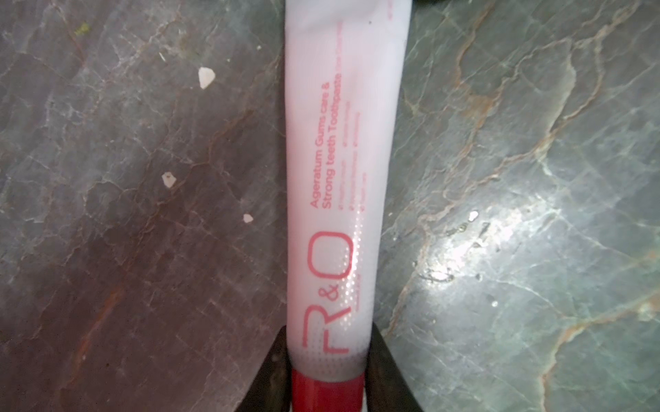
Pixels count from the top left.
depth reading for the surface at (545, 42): 85 mm.
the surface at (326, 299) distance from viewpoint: 73 mm.
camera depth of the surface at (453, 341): 96 mm.
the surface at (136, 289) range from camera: 119 mm.
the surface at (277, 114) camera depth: 102 mm.
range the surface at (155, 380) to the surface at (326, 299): 117 mm.
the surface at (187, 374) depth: 117 mm.
